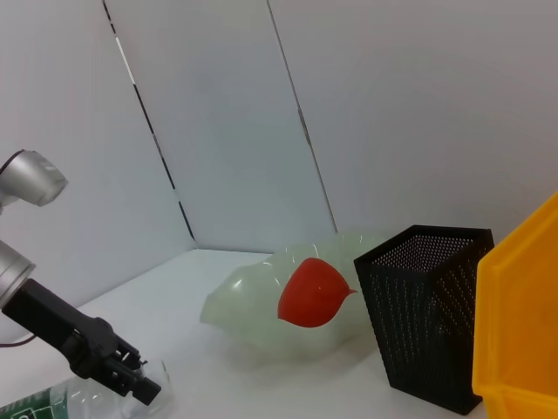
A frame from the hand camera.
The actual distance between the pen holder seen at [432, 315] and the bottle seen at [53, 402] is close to 12.5 inches.
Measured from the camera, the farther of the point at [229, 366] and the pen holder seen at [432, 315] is the point at [229, 366].
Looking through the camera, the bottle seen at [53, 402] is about 17.5 inches away.
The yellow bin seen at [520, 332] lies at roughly 12.2 inches from the camera.
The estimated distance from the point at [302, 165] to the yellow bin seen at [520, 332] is 16.8 inches.
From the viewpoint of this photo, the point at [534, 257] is 12.9 inches away.
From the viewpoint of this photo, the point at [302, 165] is 27.6 inches away.
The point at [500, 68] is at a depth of 18.0 inches.
